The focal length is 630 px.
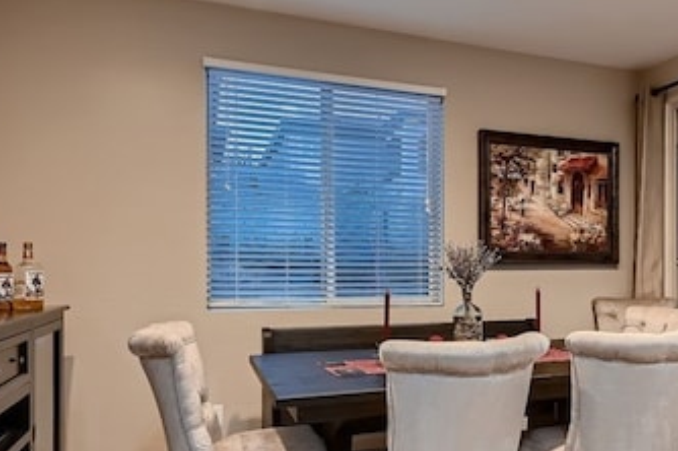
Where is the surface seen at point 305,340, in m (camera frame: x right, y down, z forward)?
(-0.16, 0.60, 3.32)

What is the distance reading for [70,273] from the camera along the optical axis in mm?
3512

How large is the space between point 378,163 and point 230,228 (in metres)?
0.97

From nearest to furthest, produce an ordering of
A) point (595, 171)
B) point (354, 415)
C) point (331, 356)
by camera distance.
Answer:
point (354, 415)
point (331, 356)
point (595, 171)

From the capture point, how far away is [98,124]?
11.8 feet

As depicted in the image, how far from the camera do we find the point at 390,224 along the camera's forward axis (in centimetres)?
397

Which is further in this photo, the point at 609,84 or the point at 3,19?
the point at 609,84

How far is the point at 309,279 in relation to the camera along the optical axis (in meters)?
3.82

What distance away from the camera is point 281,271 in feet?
12.4

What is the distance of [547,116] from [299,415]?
301 cm

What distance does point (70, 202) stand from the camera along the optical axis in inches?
139

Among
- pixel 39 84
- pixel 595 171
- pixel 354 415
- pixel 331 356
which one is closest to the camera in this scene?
pixel 354 415

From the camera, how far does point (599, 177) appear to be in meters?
4.33

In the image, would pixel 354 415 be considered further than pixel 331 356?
No

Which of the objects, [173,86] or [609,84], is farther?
[609,84]

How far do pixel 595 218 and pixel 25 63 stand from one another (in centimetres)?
351

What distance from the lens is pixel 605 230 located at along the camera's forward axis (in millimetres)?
4311

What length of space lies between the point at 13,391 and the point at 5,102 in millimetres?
1691

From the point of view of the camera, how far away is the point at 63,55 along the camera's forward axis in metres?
3.58

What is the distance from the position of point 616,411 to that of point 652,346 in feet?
0.83

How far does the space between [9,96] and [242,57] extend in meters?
1.15

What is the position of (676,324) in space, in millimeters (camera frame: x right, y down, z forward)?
(1847, 537, 3170)

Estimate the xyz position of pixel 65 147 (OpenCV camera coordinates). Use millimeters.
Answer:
(-1344, -382, 3563)
